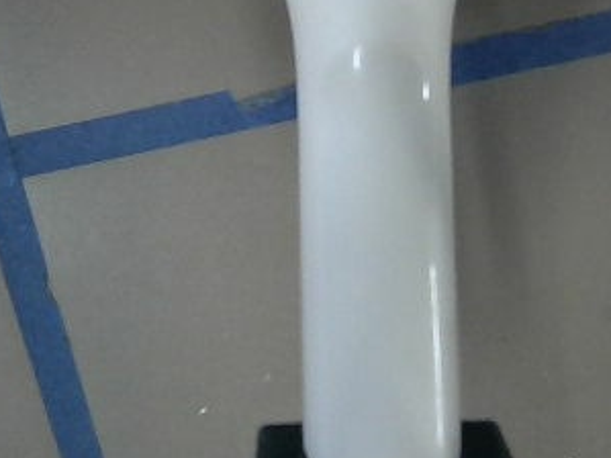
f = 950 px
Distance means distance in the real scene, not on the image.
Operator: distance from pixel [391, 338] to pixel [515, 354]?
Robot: 0.108 m
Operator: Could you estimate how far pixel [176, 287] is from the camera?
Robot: 0.226 m
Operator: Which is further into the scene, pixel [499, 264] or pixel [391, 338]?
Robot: pixel [499, 264]
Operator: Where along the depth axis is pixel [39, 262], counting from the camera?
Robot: 0.219 m
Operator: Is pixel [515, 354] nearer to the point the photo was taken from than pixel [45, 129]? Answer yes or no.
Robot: no
